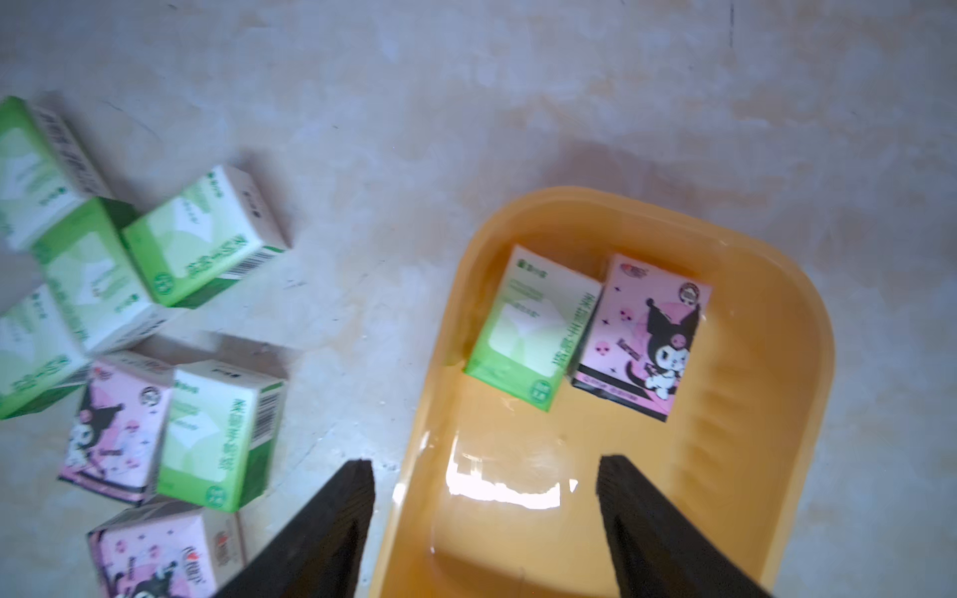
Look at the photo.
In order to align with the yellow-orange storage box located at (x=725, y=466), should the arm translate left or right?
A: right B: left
A
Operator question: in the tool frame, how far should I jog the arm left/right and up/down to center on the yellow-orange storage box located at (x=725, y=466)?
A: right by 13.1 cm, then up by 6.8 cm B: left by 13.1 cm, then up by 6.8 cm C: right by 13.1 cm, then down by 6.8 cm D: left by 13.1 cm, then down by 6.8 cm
C
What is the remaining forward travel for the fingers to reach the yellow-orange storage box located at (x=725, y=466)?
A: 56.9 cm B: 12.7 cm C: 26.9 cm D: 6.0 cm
D
